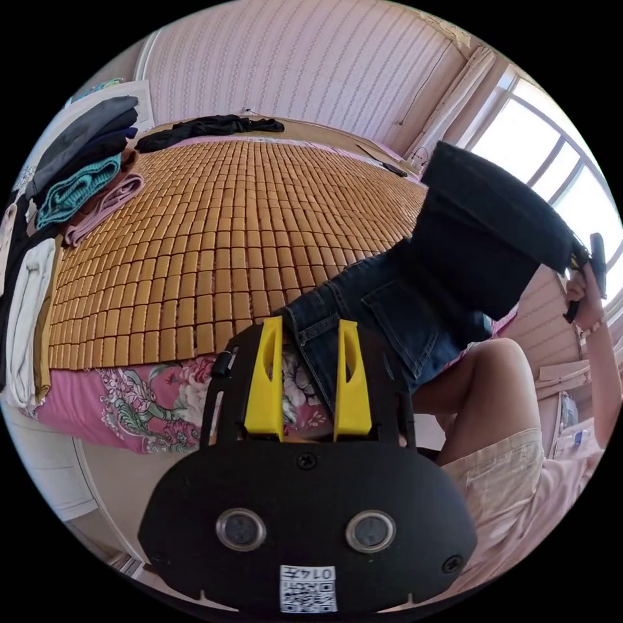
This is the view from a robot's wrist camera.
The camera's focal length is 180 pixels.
(1) closest to cam between pixel column 389, row 182 and pixel column 208, row 244?
Solution: Pixel column 208, row 244
(2) Is it the case that pixel column 369, row 168 lies farther from the camera than pixel column 177, row 241? Yes or no?
Solution: Yes
(3) Is pixel column 167, row 296 nearer to the camera than pixel column 328, row 189, or the other way round?
Solution: Pixel column 167, row 296
(4) What depth would a depth sensor at the camera report for pixel column 197, row 192 in cm?
Solution: 30.8 centimetres
(5) Judging from the image, how far is pixel column 328, row 189 from pixel column 167, row 296 in cm?
Solution: 49.8 centimetres
(6) Work out how far pixel column 389, row 182 is from pixel column 369, row 168. I need it in cm.
Solution: 12.8 centimetres
